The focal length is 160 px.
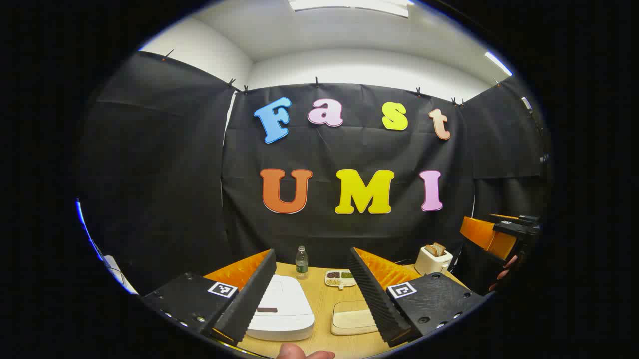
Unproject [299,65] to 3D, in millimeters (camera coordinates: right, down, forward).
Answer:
(-165, -1127, 994)

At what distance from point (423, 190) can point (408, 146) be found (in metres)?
0.31

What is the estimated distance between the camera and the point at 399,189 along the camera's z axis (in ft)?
2.70

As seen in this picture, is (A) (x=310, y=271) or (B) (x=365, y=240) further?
(B) (x=365, y=240)

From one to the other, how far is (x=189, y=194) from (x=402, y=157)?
120.6 cm

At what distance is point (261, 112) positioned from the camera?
0.91 meters

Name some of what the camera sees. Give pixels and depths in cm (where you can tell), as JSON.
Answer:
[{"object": "toaster", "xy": [433, 259], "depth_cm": 49.1}, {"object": "divided dish", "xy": [340, 278], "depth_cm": 61.4}, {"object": "water bottle", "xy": [301, 262]}, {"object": "white rice cooker", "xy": [282, 309]}]

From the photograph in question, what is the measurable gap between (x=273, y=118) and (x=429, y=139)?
98.8 cm

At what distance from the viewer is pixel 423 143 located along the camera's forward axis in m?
0.78

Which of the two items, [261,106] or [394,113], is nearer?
[394,113]

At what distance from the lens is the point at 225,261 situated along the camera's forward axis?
776 mm

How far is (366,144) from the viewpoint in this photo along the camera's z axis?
848 millimetres

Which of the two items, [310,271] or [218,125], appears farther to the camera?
[218,125]

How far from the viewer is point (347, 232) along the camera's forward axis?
2.764 feet

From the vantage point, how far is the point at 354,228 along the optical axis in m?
0.84

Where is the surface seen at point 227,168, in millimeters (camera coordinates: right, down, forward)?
(-572, -97, 878)

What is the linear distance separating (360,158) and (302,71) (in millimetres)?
941

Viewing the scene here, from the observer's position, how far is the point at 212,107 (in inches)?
28.88
